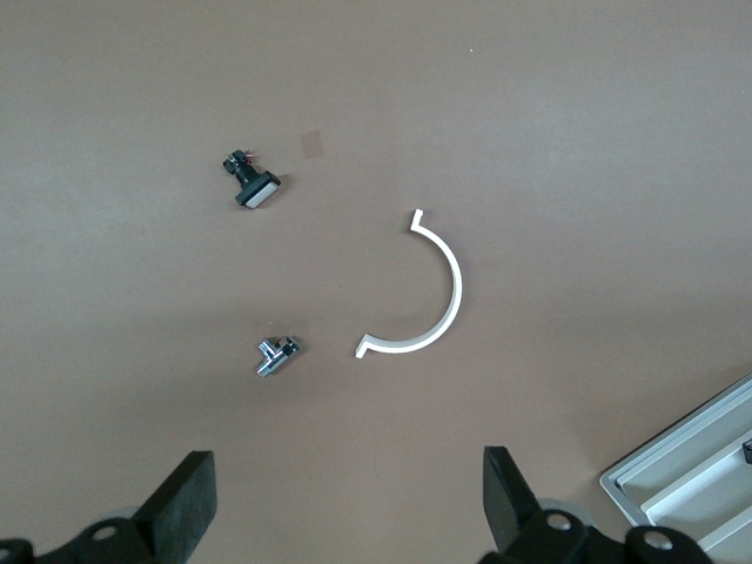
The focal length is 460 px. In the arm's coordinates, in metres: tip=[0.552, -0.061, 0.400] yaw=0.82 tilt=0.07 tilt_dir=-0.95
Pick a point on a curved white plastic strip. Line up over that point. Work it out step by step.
Curved white plastic strip: pixel (369, 341)
Spot straight below the gripper: (376, 286)
Offset right in the image: about -0.009 m
Offset up in the image: about -0.066 m
Image right, in the arm's axes = (cos(yaw), sin(yaw)) = (cos(0.82), sin(0.82)) = (0.682, 0.731)
Image up, in the arm's axes = (-sin(yaw), cos(yaw)) = (-0.731, 0.682)
Move = offset right * image right + offset up * image up = -0.009 * (0.682, 0.731) + (-0.066) * (-0.731, 0.682) = (0.042, -0.052) m
Goal = tip + move = (0.552, -0.061) + (0.042, -0.052) = (0.594, -0.113) m
Length of the move = sqrt(0.042^2 + (-0.052)^2) = 0.067 m
Lined up before the move (within 0.02 m)? 0.067 >= 0.02, so no
